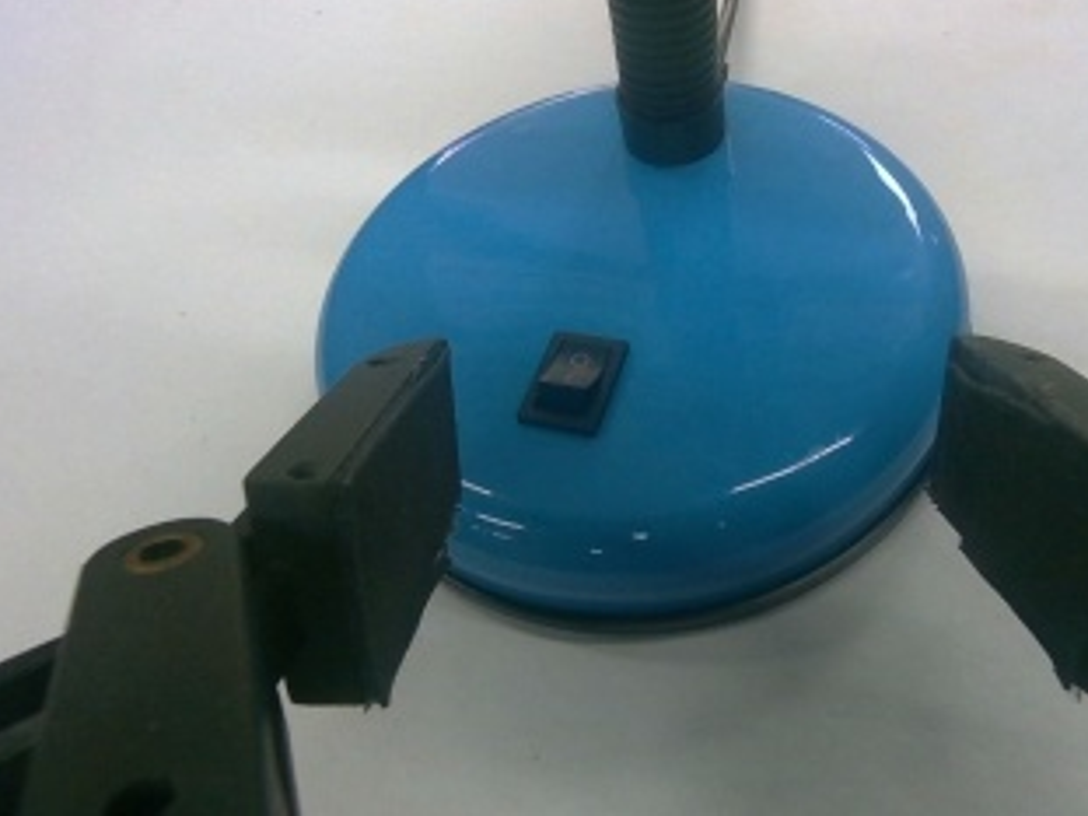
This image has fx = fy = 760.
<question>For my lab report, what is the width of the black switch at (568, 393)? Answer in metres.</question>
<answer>0.014 metres</answer>
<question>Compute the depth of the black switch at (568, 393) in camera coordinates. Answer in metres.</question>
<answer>0.138 metres</answer>
